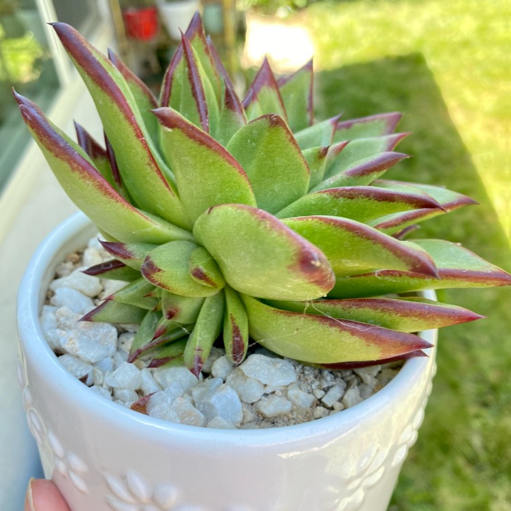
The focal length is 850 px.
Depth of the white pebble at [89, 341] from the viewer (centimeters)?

About 22.5 cm

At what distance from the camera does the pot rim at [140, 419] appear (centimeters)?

About 19.3 cm

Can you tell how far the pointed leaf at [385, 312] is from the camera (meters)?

About 0.203 m

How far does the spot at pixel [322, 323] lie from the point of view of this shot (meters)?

About 0.197 m

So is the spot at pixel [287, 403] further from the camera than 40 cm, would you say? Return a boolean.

False

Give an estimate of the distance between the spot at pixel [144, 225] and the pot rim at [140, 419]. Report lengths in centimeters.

About 4.7 cm

